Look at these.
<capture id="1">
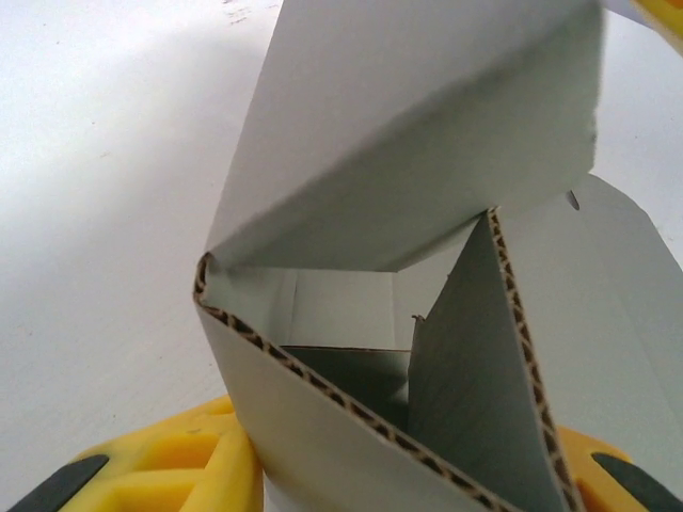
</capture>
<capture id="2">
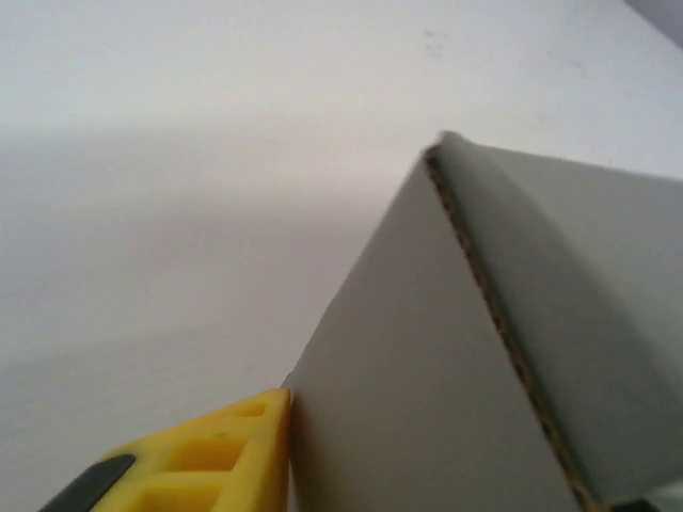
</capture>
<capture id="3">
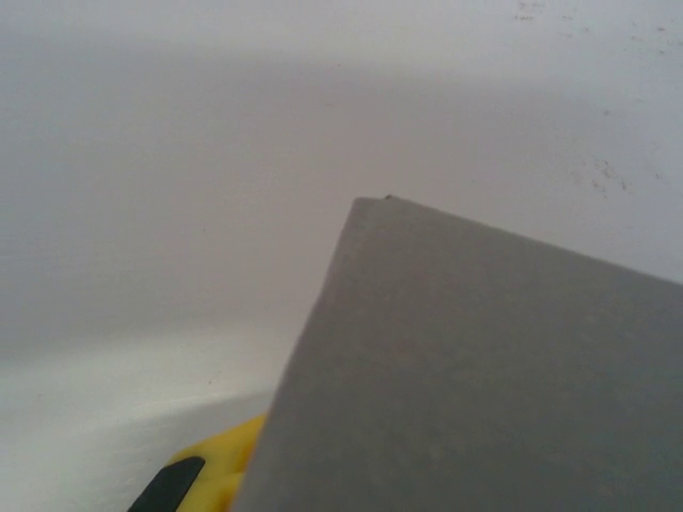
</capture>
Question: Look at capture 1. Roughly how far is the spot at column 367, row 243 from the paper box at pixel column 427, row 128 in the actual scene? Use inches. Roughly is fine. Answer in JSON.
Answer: {"result_in": 1}

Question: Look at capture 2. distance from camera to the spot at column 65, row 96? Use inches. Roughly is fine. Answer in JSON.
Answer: {"result_in": 7}

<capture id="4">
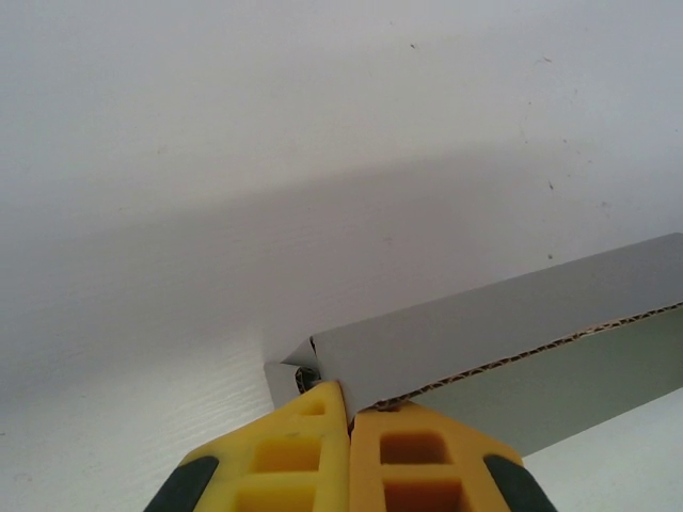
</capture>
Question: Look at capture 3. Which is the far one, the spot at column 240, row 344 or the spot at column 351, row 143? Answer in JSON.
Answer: {"result": "spot at column 351, row 143"}

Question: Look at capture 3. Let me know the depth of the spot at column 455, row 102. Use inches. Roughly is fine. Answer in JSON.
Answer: {"result_in": 9}

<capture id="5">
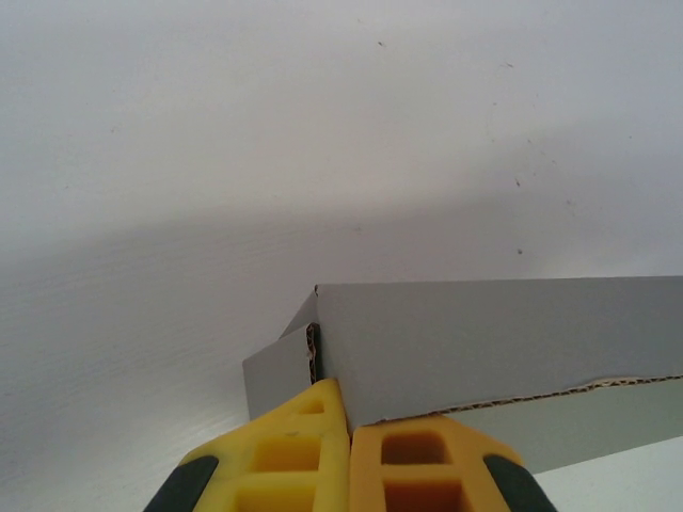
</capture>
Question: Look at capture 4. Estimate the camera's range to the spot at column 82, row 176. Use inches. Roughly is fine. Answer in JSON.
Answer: {"result_in": 8}

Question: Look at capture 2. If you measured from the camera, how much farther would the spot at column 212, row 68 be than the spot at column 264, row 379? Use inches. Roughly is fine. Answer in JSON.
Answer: {"result_in": 3}

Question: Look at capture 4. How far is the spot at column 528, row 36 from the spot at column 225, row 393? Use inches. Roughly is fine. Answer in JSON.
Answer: {"result_in": 12}

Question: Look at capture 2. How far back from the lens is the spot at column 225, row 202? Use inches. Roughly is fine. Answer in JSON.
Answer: {"result_in": 7}

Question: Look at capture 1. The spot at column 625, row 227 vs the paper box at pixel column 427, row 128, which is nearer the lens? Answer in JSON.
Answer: {"result": "paper box at pixel column 427, row 128"}

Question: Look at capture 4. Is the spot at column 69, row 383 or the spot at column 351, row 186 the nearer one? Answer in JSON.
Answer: {"result": "spot at column 69, row 383"}

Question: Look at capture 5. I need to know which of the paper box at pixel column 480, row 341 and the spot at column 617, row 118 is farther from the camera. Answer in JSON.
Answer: {"result": "spot at column 617, row 118"}

